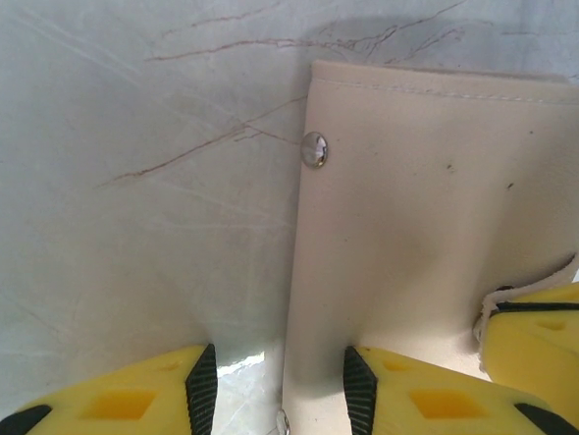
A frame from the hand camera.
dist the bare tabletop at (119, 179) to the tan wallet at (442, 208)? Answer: 6.3 cm
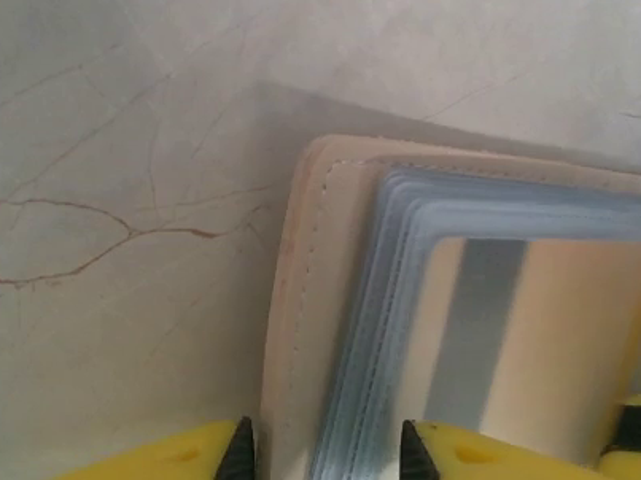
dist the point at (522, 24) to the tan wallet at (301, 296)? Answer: 5.7 cm
